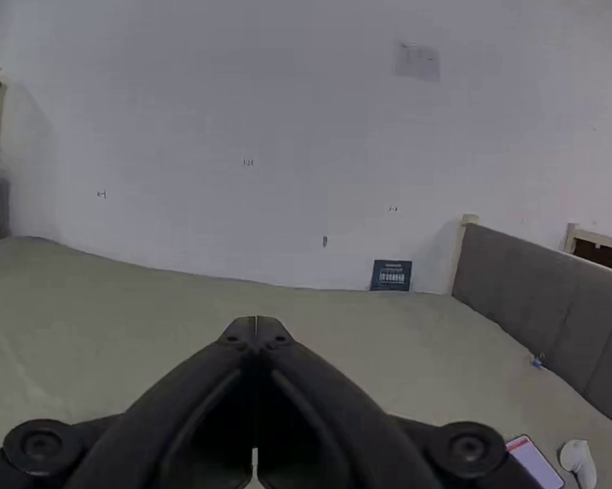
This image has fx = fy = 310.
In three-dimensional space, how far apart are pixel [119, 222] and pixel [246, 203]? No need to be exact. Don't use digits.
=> Five hundred sixty-one millimetres.
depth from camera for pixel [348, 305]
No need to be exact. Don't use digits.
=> One thousand one hundred two millimetres.
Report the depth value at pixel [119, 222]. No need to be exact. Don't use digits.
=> One thousand one hundred fifty-one millimetres.
